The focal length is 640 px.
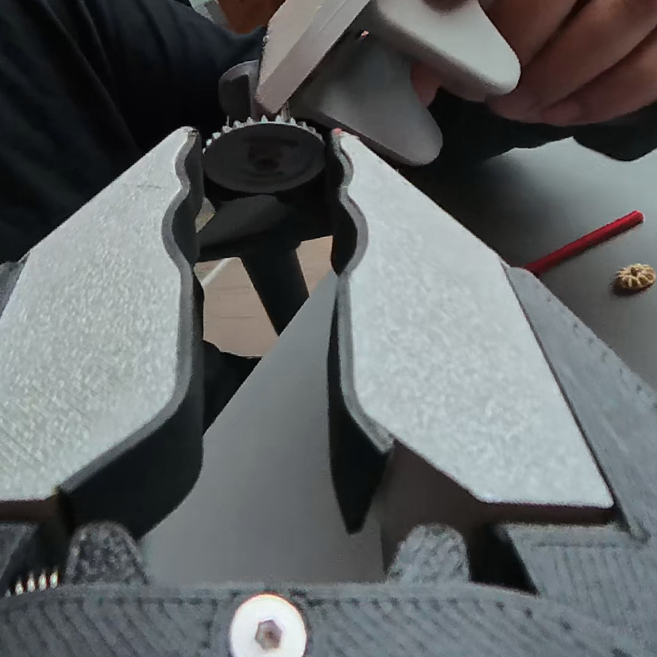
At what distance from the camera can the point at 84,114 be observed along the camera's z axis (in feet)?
1.170

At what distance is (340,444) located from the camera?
0.085 metres

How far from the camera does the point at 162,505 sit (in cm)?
8.0

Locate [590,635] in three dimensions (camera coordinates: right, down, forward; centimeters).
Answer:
(2.0, 2.2, 5.9)

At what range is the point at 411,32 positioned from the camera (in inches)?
5.89

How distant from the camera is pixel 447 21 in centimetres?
15.9

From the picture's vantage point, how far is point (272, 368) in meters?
0.319

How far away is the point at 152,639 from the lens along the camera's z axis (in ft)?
0.179

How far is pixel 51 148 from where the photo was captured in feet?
1.112

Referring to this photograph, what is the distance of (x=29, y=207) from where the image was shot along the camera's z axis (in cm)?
32.7
